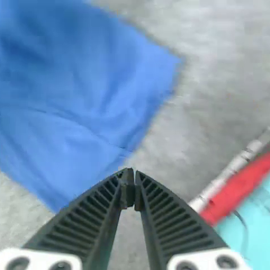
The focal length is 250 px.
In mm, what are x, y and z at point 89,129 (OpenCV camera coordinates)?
(-49, -6, 280)

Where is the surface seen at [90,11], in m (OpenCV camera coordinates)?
(-0.046, -0.127, 0.266)

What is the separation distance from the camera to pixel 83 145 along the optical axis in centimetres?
28.1

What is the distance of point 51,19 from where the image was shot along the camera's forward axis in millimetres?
263

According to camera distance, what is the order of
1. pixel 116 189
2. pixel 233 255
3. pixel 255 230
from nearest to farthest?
pixel 233 255
pixel 116 189
pixel 255 230

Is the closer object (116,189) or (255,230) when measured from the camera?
(116,189)

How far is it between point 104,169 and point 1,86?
0.13 meters

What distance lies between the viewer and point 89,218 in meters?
0.10

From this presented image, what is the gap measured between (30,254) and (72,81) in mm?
221

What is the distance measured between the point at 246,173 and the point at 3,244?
0.882 ft

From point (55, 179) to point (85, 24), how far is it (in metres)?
0.17

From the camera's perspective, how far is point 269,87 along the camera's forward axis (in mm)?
297

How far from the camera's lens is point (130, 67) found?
27.7 centimetres

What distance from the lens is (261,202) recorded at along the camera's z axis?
238 mm

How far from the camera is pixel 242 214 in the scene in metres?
0.24

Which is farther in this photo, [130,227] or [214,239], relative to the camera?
[130,227]

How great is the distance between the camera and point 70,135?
278 mm

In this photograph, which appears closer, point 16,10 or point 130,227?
point 16,10

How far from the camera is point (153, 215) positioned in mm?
99

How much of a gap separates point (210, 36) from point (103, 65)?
125 millimetres

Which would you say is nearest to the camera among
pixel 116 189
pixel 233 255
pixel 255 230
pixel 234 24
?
pixel 233 255

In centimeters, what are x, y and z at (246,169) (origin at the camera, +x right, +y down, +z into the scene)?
(12.0, 3.8, 26.7)

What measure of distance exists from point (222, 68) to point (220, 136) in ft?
0.26
